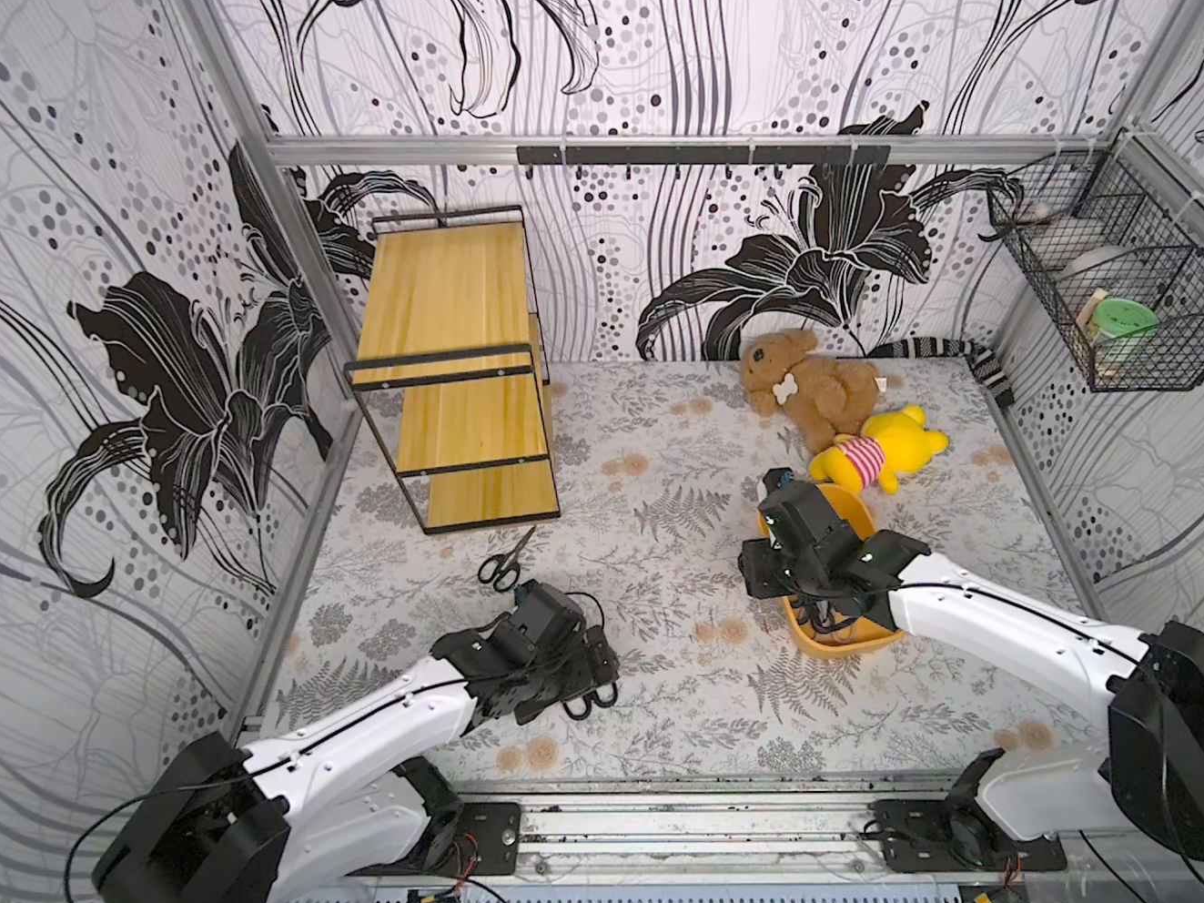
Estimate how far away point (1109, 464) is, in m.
0.978
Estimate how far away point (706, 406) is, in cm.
118.1
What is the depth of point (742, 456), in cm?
110.7
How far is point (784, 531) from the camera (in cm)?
67.1
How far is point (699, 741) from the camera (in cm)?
82.3
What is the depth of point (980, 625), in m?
0.509
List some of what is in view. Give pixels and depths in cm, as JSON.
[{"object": "striped plush tail", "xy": [987, 369], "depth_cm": 123.3}, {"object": "brown teddy bear", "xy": [826, 400], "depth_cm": 103.4}, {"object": "green lidded container", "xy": [1118, 317], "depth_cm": 80.9}, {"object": "wooden two-tier shelf", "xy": [458, 402], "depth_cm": 94.9}]
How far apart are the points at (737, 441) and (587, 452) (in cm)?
25.4
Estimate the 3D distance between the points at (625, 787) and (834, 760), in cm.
25.5
